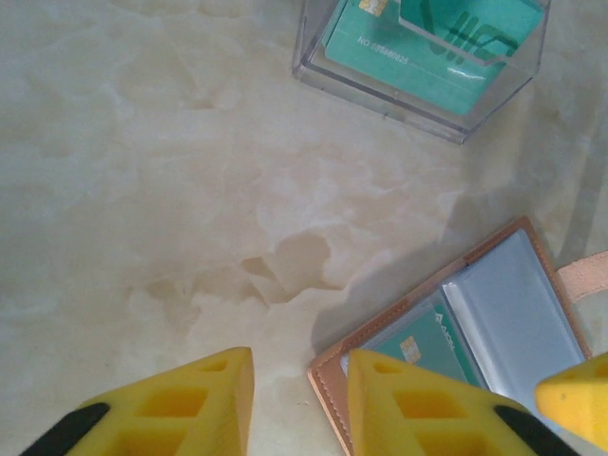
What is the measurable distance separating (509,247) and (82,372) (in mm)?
208

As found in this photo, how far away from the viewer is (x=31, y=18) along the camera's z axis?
133 millimetres

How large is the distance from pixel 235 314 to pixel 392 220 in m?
0.09

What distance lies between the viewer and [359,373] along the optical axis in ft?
0.26

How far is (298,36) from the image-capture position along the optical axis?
0.18 metres

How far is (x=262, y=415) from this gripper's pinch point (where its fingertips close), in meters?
0.06

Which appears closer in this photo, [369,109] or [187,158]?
[187,158]

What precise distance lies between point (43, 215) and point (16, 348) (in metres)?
0.04

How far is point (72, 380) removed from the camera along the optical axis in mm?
120

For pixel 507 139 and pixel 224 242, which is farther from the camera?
pixel 507 139

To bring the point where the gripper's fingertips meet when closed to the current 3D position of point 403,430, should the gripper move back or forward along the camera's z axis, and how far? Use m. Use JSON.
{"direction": "back", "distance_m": 0.037}

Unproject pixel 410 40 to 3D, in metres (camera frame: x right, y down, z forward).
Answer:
(0.051, -0.087, 0.169)

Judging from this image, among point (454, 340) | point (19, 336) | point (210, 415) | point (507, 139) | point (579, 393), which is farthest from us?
point (507, 139)

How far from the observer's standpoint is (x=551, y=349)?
20.1cm

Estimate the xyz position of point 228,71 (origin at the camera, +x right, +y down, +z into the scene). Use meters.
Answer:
(-0.030, -0.069, 0.160)

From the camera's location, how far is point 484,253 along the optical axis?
0.20m

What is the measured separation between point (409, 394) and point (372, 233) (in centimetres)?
11.0

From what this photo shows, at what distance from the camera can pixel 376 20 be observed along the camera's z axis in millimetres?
161

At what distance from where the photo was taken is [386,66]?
0.578 feet

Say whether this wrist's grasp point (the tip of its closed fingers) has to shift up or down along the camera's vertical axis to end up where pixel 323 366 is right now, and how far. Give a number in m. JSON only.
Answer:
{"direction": "down", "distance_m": 0.020}

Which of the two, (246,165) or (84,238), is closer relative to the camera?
(84,238)

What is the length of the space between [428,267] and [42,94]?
17.8 centimetres

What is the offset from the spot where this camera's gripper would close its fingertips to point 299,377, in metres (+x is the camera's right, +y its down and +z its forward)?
(0.000, 0.024, 0.056)

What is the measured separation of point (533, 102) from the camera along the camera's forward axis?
24.3cm

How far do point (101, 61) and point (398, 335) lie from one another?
16.2 centimetres

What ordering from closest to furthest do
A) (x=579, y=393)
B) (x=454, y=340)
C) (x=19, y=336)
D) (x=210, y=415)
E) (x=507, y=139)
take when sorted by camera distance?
(x=210, y=415) → (x=19, y=336) → (x=579, y=393) → (x=454, y=340) → (x=507, y=139)

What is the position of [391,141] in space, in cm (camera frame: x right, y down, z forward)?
(4.8, -4.6, 19.0)
